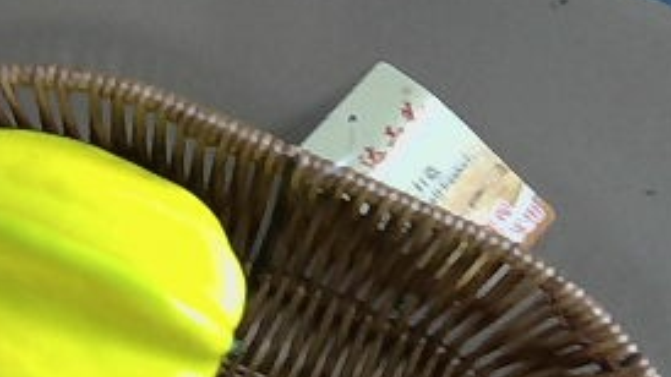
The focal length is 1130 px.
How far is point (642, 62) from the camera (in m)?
0.349
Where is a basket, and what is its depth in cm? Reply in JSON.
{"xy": [395, 307], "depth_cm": 33.3}
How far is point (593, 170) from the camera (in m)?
0.349
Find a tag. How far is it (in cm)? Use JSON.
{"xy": [395, 133], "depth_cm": 34.3}
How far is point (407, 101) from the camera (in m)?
0.346
